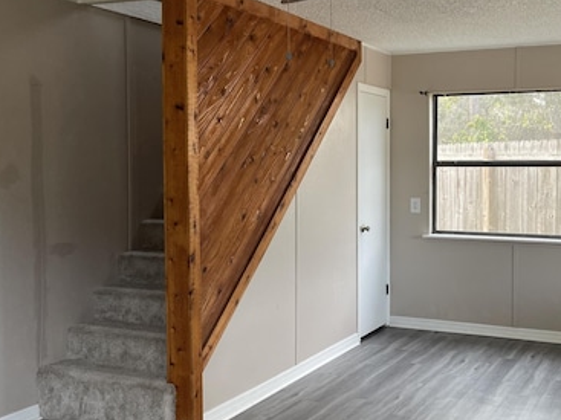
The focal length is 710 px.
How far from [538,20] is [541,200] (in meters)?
1.71

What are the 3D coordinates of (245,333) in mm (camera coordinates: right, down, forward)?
(-213, 773, 4510)

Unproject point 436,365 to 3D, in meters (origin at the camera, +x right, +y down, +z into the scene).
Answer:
(1.17, 1.17, 5.29)

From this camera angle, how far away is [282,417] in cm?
432

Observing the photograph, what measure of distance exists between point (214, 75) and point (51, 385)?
2031 mm

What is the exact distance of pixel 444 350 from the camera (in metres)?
5.71

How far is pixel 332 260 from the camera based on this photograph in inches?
221

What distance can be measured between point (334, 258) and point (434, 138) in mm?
1599

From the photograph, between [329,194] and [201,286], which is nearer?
[201,286]

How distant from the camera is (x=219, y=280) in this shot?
4.27 meters

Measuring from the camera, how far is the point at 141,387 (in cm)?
405

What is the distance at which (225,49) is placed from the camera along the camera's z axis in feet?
13.9

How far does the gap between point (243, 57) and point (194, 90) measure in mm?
669

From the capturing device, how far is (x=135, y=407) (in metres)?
4.07

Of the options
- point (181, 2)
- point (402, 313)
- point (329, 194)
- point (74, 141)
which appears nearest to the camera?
point (181, 2)

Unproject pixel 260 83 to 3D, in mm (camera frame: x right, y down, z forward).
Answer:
(-123, -819, 4645)

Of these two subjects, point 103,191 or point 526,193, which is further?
point 526,193

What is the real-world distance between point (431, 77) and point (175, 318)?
3.47 meters

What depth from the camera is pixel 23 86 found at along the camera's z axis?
4.20 meters

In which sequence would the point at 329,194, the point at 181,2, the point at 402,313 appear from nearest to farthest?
the point at 181,2 < the point at 329,194 < the point at 402,313

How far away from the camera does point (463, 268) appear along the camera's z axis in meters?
6.20

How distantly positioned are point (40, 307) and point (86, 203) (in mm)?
699

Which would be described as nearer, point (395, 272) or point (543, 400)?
point (543, 400)
